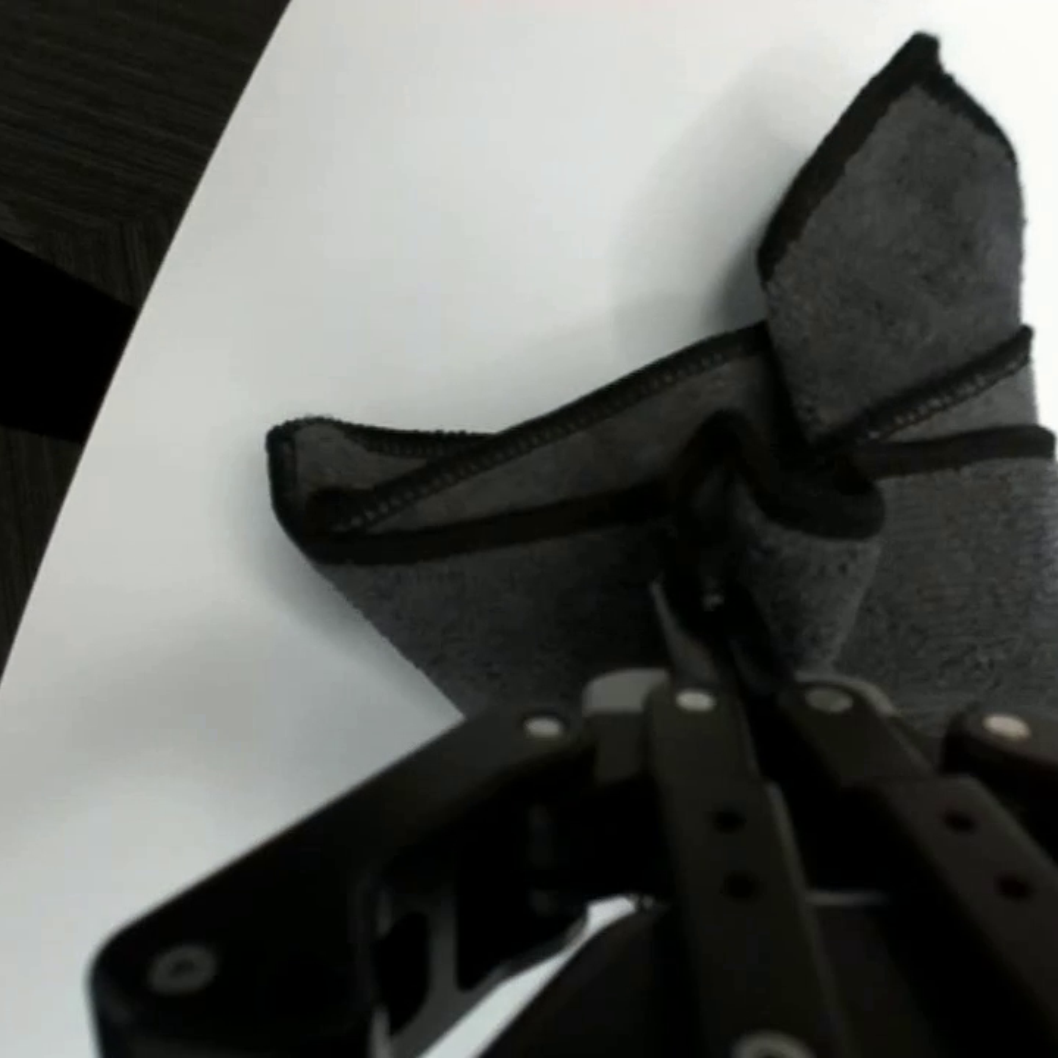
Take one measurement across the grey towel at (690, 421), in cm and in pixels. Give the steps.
True size ≈ 14.0 cm
Endpoints: (271, 481), (1029, 374)
Apparent size = √((1029 - 271)² + (481 - 374)²) = 766 px
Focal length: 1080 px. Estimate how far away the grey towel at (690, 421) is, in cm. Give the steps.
Distance from the camera = focal length × true size / apparent size = 1080 × 14.0 / 766 = 19.7 cm
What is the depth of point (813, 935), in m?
0.081
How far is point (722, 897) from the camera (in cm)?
8.7
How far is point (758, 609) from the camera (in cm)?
15.9
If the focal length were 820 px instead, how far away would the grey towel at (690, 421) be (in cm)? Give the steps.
Distance from the camera = focal length × true size / apparent size = 820 × 14.0 / 766 = 15.0 cm
